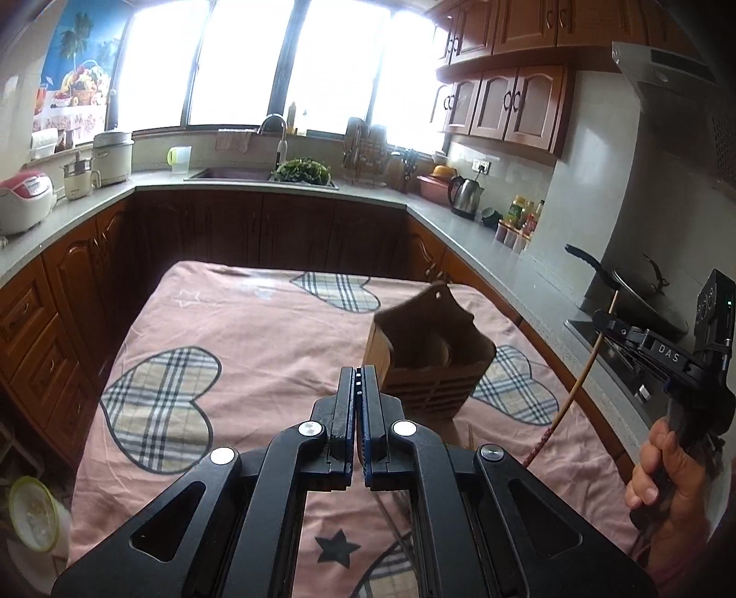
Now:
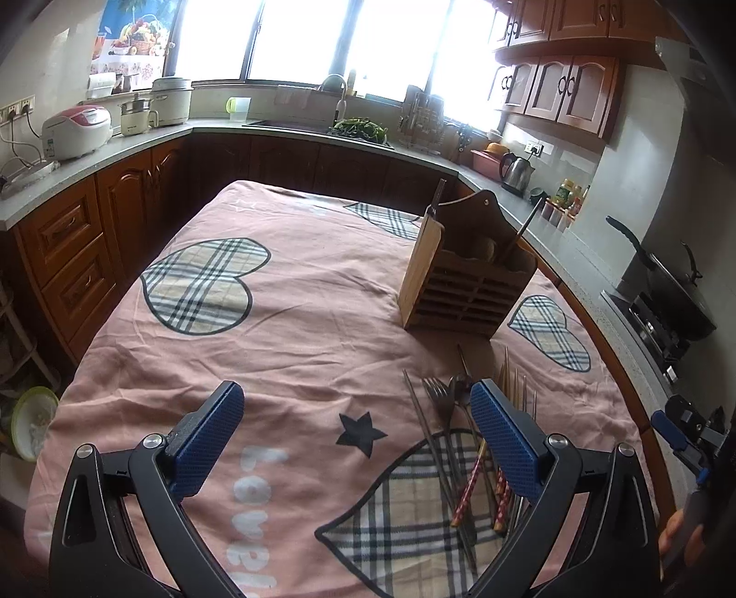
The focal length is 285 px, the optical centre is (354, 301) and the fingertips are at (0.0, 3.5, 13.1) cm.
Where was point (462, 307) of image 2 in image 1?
[420, 406]
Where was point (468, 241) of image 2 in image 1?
[421, 341]
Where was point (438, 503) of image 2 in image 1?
[415, 590]
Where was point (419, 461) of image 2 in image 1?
[393, 560]
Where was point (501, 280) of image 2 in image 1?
[458, 376]
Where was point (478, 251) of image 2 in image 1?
[432, 357]
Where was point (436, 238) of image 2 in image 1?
[386, 358]
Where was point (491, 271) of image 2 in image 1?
[447, 373]
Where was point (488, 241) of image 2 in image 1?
[442, 344]
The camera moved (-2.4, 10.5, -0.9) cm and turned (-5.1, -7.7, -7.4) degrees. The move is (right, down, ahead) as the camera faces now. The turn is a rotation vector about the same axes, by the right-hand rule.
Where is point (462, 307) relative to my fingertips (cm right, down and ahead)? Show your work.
Match in image 1: (420, 406)
Lens distortion: too large to triangulate
Estimated depth ≈ 33.5 cm
Right of the camera ≈ 13.4 cm
Down from the camera ≈ 0.7 cm
From the fingertips = (right, down, depth) − fingertips = (13.4, 0.7, 33.5) − (0.0, 3.5, 13.1) = (13.4, -2.8, 20.4) cm
Would closing now pinch that exact spot? no
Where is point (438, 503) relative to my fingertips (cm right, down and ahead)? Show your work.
Match in image 1: (415, 590)
Lens distortion: too large to triangulate
Estimated depth ≈ 19.0 cm
Right of the camera ≈ 7.2 cm
Down from the camera ≈ 17.2 cm
From the fingertips = (right, down, depth) − fingertips = (7.2, 17.2, 19.0) − (0.0, 3.5, 13.1) = (7.2, 13.7, 5.9) cm
Would closing now pinch that exact spot? no
